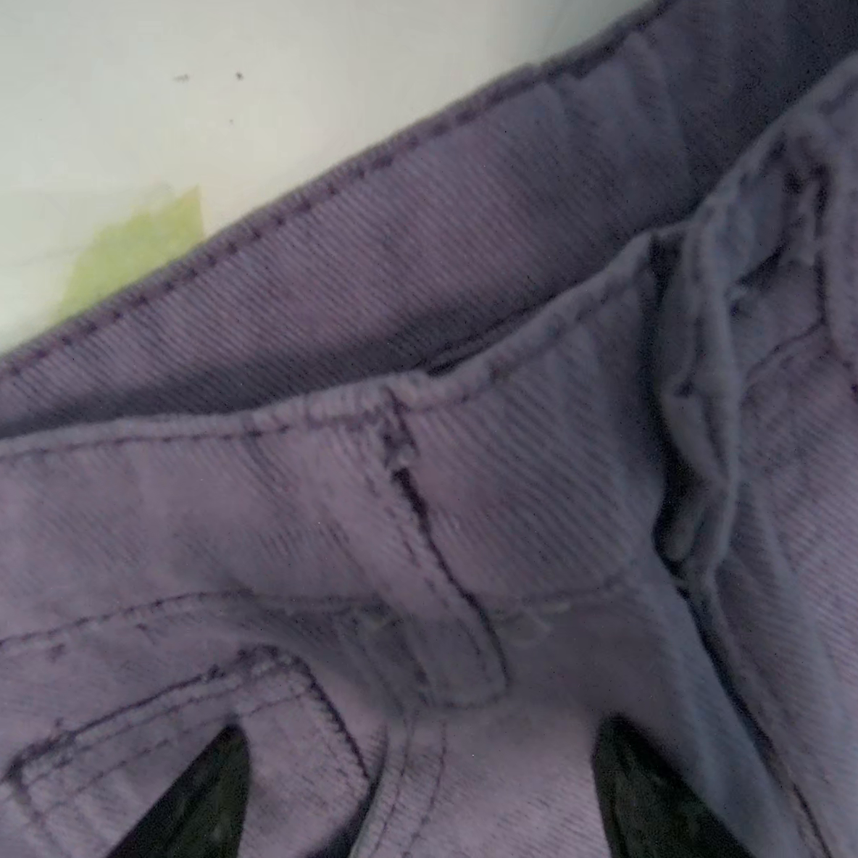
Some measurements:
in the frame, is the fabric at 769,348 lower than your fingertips No.
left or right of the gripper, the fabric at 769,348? The fabric at 769,348 lies to the gripper's right.
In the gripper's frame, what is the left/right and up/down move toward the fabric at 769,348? In gripper coordinates, pointing the fingers straight at the fabric at 769,348 calls for a shift of 61 millimetres to the right and 66 millimetres up.
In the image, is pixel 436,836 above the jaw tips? No.
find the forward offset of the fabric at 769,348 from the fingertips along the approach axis Moving straight along its axis, the tool tip reaches the level of the fabric at 769,348 after 21 millimetres.
